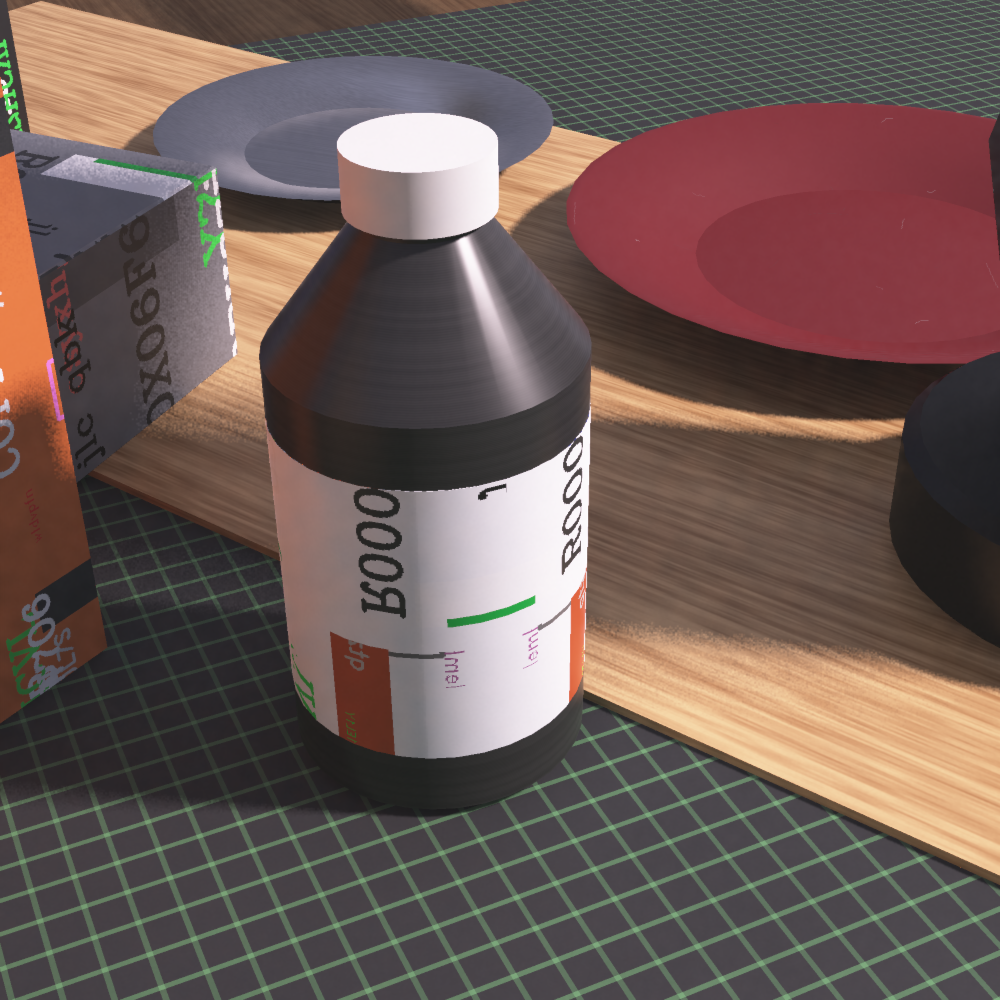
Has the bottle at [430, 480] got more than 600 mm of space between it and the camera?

No.

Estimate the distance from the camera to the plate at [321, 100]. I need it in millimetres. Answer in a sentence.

It's about 698 mm away.

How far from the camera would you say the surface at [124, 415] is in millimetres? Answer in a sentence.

Its depth is about 470 mm.

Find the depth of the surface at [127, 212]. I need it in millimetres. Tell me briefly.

Around 455 mm.

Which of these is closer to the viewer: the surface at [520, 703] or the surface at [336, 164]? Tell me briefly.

Closer: the surface at [520, 703]

